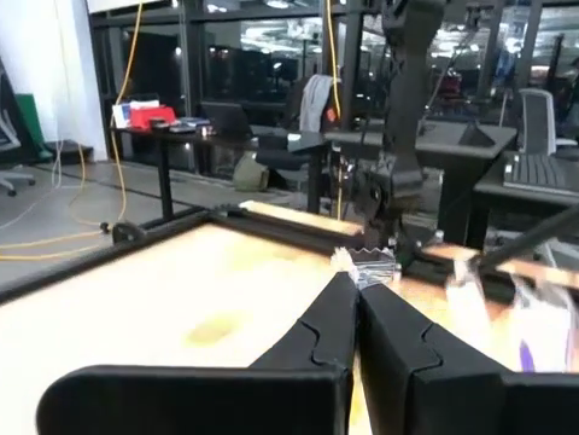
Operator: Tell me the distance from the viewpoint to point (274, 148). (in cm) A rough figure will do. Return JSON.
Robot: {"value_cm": 222}
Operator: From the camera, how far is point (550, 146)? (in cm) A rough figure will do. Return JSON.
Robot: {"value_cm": 222}
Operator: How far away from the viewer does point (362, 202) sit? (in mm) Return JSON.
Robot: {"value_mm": 614}
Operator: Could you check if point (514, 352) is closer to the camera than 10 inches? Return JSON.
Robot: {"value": false}
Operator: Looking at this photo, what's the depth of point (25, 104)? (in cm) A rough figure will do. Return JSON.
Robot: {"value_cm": 488}
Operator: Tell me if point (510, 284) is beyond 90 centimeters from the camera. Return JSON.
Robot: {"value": false}
